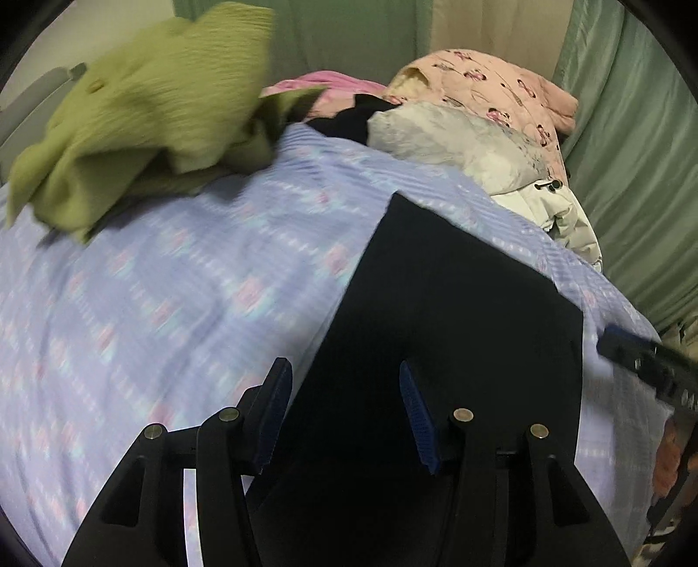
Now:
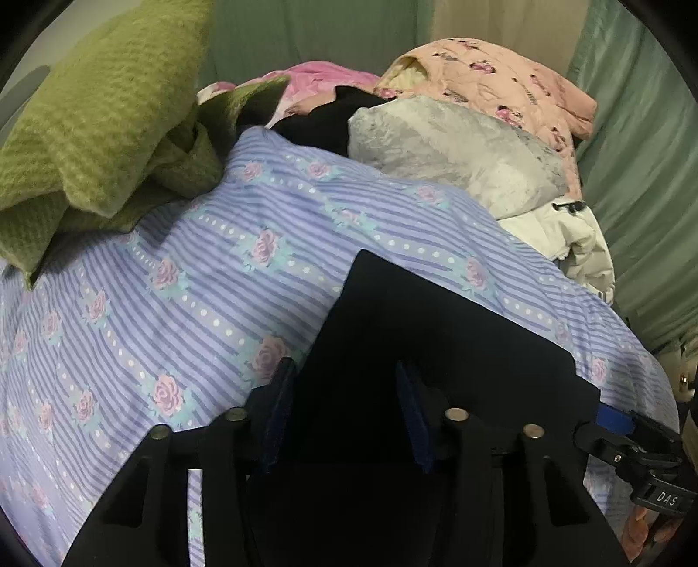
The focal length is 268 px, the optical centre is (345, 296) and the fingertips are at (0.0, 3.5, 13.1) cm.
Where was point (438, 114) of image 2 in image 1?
[438, 115]
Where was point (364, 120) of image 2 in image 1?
[380, 121]
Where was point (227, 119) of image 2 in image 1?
[278, 115]
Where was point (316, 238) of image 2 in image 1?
[359, 192]
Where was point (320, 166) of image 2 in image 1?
[352, 151]
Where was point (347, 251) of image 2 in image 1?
[382, 199]
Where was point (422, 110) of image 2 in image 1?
[425, 112]
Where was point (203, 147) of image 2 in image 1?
[261, 134]
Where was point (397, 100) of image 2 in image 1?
[405, 105]
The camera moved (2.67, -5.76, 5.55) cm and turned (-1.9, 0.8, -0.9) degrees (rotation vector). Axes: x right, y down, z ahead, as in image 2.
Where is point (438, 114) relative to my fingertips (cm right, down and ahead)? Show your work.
In image 1: (438, 115)
Lens distortion: too large to triangulate
Depth by eye: about 21.4 cm
Right of the camera: about 9.5 cm
Down from the camera: about -18.5 cm
Offset = (right, down, depth) - fingertips = (9.5, -18.5, 21.4) - (0.0, 3.5, 13.1) = (9.5, -22.0, 8.3) cm
Between the fingers? no
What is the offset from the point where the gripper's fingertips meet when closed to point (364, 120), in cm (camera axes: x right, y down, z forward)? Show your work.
In image 1: (380, 121)
Lens distortion: too large to triangulate
Depth by eye: about 23.4 cm
Right of the camera: about 2.0 cm
Down from the camera: about -18.2 cm
Offset = (right, down, depth) - fingertips = (2.0, -18.2, 23.4) - (0.0, 3.5, 13.1) = (2.0, -21.7, 10.3) cm
Between the fingers? no
